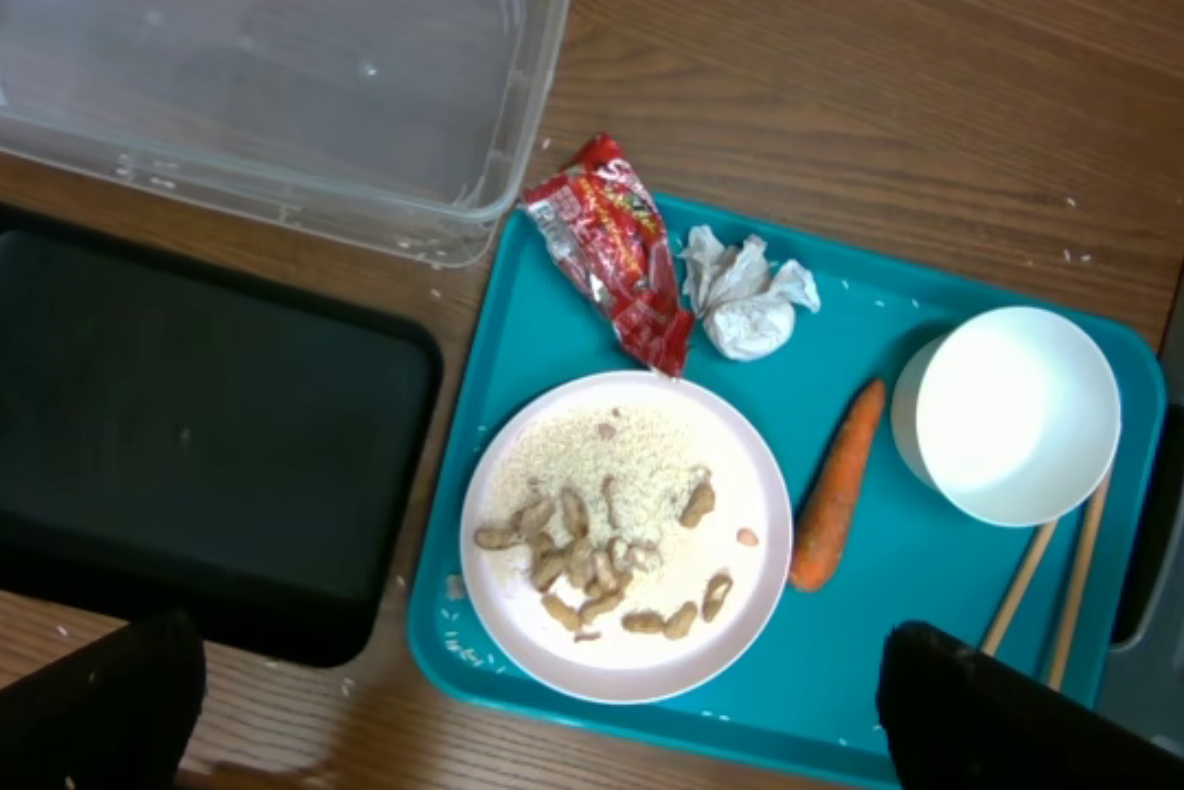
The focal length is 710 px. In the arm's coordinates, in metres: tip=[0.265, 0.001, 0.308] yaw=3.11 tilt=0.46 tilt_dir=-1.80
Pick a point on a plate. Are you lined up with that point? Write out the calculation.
Plate: at (625, 668)
Going straight down, the gripper lands at: (488, 457)
Error right in the picture ≈ 0.080 m
Error up in the picture ≈ -0.122 m
Picture right, in the arm's axes = (cos(yaw), sin(yaw)) = (cos(3.11), sin(3.11)) = (-1.000, 0.032)
Picture up, in the arm's axes = (-sin(yaw), cos(yaw)) = (-0.032, -1.000)
Move = error right × picture right + error up × picture up = 0.080 × (-1.000, 0.032) + (-0.122) × (-0.032, -1.000) = (-0.076, 0.125) m
New position = tip + move = (0.265, 0.001) + (-0.076, 0.125) = (0.189, 0.126) m
Length of the move = √((-0.076)² + 0.125²) = 0.146 m
Lined up (within 0.02 m)? 0.146 ≥ 0.02, so no
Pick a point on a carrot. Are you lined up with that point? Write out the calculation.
Carrot: at (827, 516)
Going straight down, the gripper lands at: (488, 457)
Error right in the picture ≈ 0.190 m
Error up in the picture ≈ -0.032 m
Picture right, in the arm's axes = (cos(yaw), sin(yaw)) = (cos(3.11), sin(3.11)) = (-1.000, 0.032)
Picture up, in the arm's axes = (-sin(yaw), cos(yaw)) = (-0.032, -1.000)
Move = error right × picture right + error up × picture up = 0.190 × (-1.000, 0.032) + (-0.032) × (-0.032, -1.000) = (-0.189, 0.038) m
New position = tip + move = (0.265, 0.001) + (-0.189, 0.038) = (0.076, 0.039) m
Length of the move = √((-0.189)² + 0.038²) = 0.193 m
Lined up (within 0.02 m)? 0.193 ≥ 0.02, so no
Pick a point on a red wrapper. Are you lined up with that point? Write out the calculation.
Red wrapper: at (593, 209)
Going straight down, the gripper lands at: (488, 457)
Error right in the picture ≈ 0.055 m
Error up in the picture ≈ 0.135 m
Picture right, in the arm's axes = (cos(yaw), sin(yaw)) = (cos(3.11), sin(3.11)) = (-1.000, 0.032)
Picture up, in the arm's axes = (-sin(yaw), cos(yaw)) = (-0.032, -1.000)
Move = error right × picture right + error up × picture up = 0.055 × (-1.000, 0.032) + 0.135 × (-0.032, -1.000) = (-0.059, -0.133) m
New position = tip + move = (0.265, 0.001) + (-0.059, -0.133) = (0.206, -0.132) m
Length of the move = √((-0.059)² + (-0.133)²) = 0.145 m
Lined up (within 0.02 m)? 0.145 ≥ 0.02, so no
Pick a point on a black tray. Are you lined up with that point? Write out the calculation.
Black tray: at (139, 431)
Going straight down, the gripper lands at: (488, 457)
Error right in the picture ≈ -0.193 m
Error up in the picture ≈ 0.012 m
Picture right, in the arm's axes = (cos(yaw), sin(yaw)) = (cos(3.11), sin(3.11)) = (-1.000, 0.032)
Picture up, in the arm's axes = (-sin(yaw), cos(yaw)) = (-0.032, -1.000)
Move = error right × picture right + error up × picture up = -0.193 × (-1.000, 0.032) + 0.012 × (-0.032, -1.000) = (0.193, -0.018) m
New position = tip + move = (0.265, 0.001) + (0.193, -0.018) = (0.458, -0.017) m
Length of the move = √(0.193² + (-0.018)²) = 0.194 m
Lined up (within 0.02 m)? 0.194 ≥ 0.02, so no
